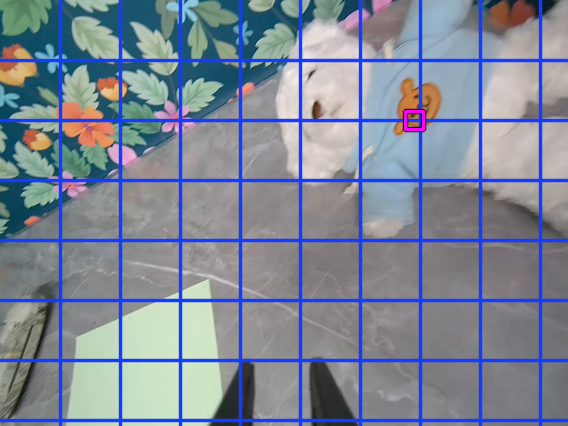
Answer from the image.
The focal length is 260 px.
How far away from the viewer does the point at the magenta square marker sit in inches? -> Looks like 8.3 inches.
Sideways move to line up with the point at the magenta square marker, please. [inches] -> Approximately 4.4 inches to the right.
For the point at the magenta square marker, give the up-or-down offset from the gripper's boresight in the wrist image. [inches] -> The point at the magenta square marker is 2.6 inches up.
